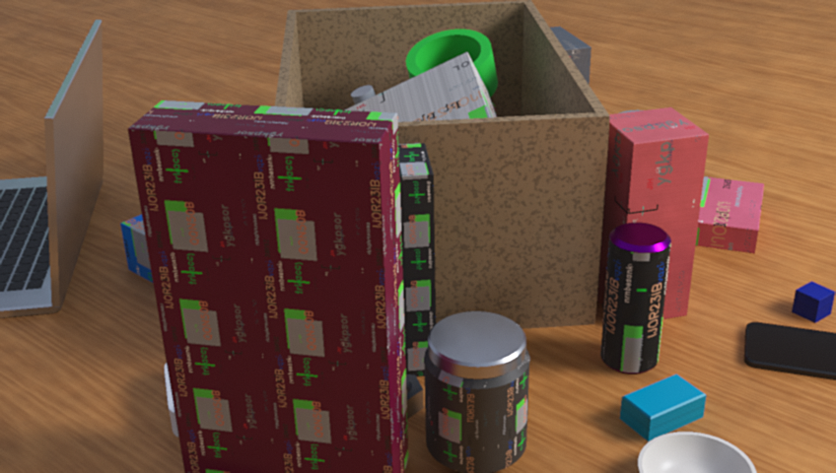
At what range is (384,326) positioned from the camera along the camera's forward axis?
0.708 metres

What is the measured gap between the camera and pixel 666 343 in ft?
3.186

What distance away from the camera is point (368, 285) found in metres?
0.695

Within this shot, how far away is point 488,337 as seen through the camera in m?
0.791

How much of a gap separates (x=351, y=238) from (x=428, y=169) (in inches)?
7.14

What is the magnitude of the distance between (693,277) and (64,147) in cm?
66.6

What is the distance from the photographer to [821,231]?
45.94 inches

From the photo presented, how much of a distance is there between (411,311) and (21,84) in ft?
3.527

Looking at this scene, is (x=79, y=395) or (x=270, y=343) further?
(x=79, y=395)

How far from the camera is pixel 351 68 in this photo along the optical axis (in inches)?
49.82

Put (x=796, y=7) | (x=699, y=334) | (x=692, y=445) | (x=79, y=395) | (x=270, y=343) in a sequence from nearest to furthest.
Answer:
1. (x=270, y=343)
2. (x=692, y=445)
3. (x=79, y=395)
4. (x=699, y=334)
5. (x=796, y=7)

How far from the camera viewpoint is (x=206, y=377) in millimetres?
763

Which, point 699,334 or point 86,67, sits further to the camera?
point 86,67

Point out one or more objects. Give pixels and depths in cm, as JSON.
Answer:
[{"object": "jar", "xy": [476, 392], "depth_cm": 76.7}, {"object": "block", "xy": [662, 407], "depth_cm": 84.2}]

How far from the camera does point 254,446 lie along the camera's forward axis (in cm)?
78.6

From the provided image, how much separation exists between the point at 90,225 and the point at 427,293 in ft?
1.723

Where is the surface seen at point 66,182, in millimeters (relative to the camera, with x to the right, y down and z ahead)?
(-361, -55, 1040)

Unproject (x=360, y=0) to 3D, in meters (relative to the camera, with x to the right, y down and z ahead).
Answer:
(-0.121, -0.494, 2.116)
